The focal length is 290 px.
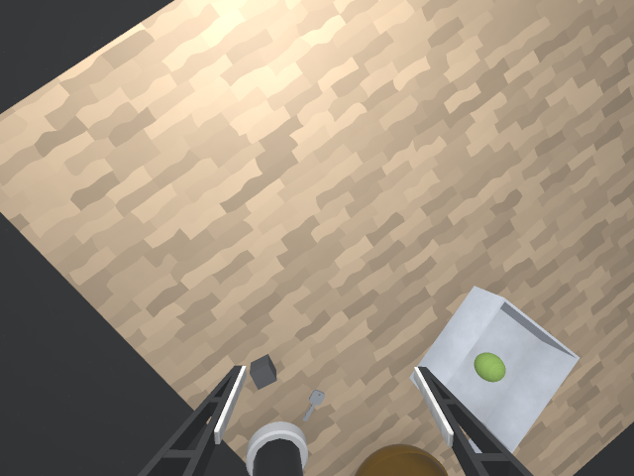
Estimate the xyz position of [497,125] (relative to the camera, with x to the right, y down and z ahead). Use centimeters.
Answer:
(27.3, -17.0, 43.8)

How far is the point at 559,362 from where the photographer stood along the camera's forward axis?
17.94 inches

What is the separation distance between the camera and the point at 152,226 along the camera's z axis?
1.220 ft

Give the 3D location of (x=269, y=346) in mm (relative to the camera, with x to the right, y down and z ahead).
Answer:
(-68, 156, 417)

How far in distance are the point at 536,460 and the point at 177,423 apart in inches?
51.24

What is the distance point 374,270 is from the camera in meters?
0.431

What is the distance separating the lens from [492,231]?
45.8 cm

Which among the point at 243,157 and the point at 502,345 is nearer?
the point at 243,157

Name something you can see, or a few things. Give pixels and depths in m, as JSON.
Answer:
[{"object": "ball", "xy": [489, 367], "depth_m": 0.440}, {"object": "block", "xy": [263, 372], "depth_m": 0.392}, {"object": "bin", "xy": [520, 357], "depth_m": 0.492}, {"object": "key", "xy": [314, 401], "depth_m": 0.436}]

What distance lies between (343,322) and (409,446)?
0.210 metres

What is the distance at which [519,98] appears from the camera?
43.9 cm

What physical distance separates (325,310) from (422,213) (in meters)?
0.204

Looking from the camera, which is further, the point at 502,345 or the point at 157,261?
the point at 502,345

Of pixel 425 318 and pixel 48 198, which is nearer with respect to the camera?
pixel 48 198

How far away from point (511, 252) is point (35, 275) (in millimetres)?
1520

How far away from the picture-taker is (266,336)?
1.361 ft

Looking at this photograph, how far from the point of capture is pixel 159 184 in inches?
14.47

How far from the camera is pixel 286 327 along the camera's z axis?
16.47 inches
